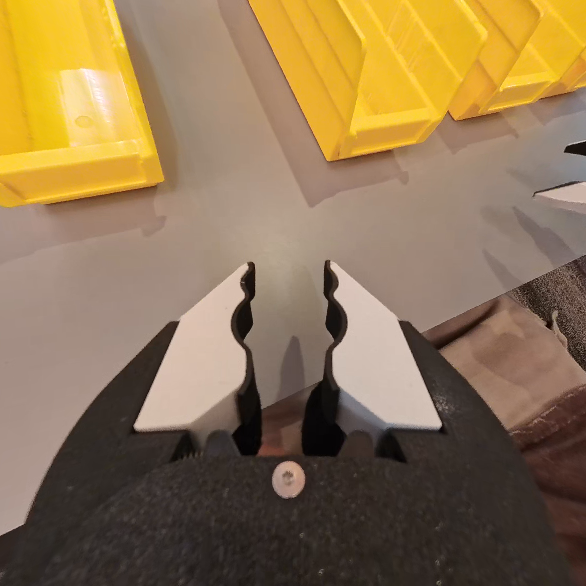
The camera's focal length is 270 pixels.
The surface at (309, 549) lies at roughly 42 mm from the camera.
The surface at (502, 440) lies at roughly 60 mm from the camera.
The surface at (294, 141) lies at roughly 260 mm from the camera.
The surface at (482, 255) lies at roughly 261 mm from the camera.
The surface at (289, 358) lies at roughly 198 mm from the camera.
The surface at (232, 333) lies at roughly 88 mm from the camera.
